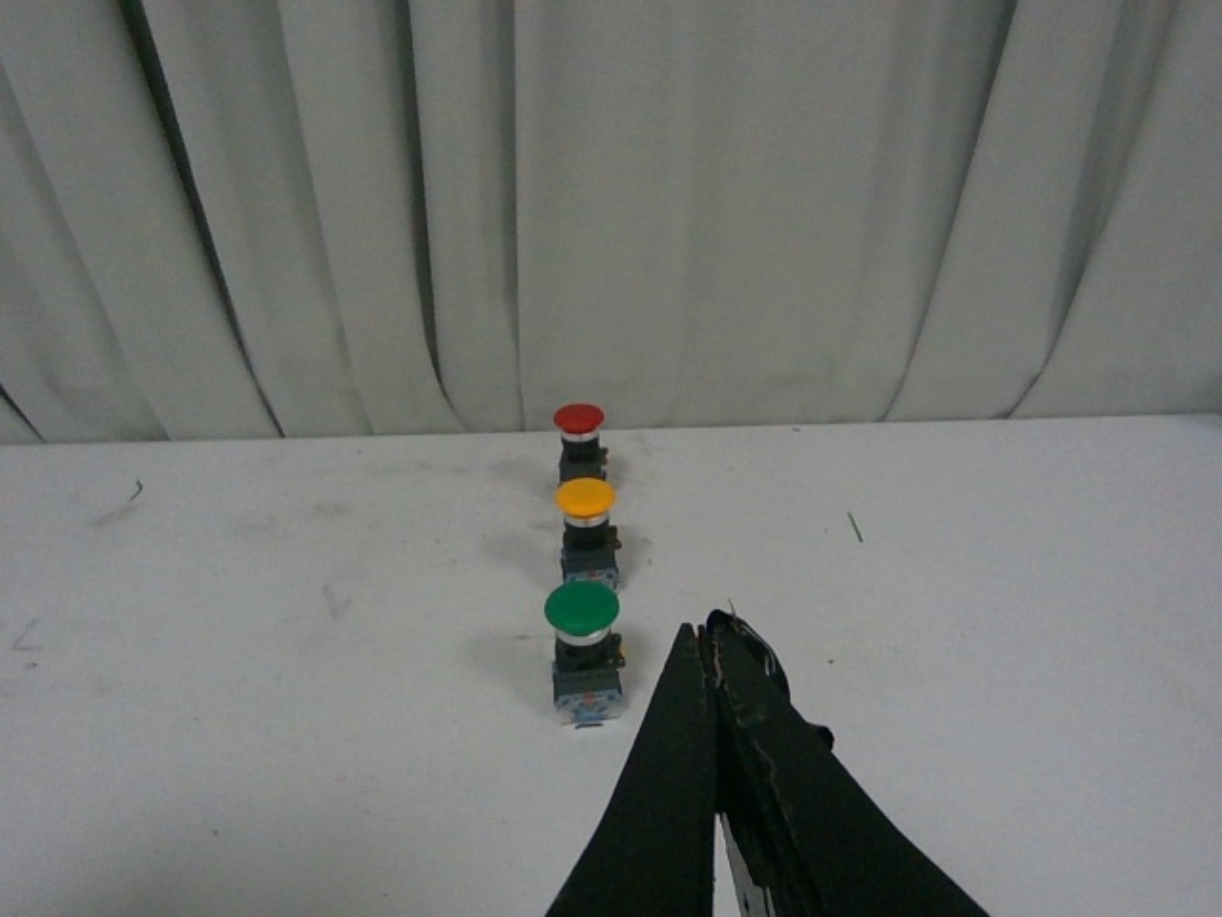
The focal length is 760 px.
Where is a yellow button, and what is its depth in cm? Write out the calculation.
Position in the image: (583, 497)
Endpoints: (556, 498), (613, 498)
Size in the image = 613 - 556 = 57 px
True size ≈ 3.5 cm
Distance from the camera = focal length × true size / size in the image = 760 × 3.5 / 57 = 46.7 cm
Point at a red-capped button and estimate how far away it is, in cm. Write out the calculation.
Position in the image: (575, 419)
Endpoints: (554, 419), (604, 419)
Size in the image = 604 - 554 = 50 px
True size ≈ 3.7 cm
Distance from the camera = focal length × true size / size in the image = 760 × 3.7 / 50 = 56.2 cm
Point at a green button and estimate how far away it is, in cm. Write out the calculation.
Position in the image: (583, 606)
Endpoints: (545, 609), (617, 609)
Size in the image = 617 - 545 = 72 px
True size ≈ 3.6 cm
Distance from the camera = focal length × true size / size in the image = 760 × 3.6 / 72 = 38.0 cm
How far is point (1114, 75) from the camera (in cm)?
52.2
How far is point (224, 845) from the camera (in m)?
0.362
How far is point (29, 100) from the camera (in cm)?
53.0
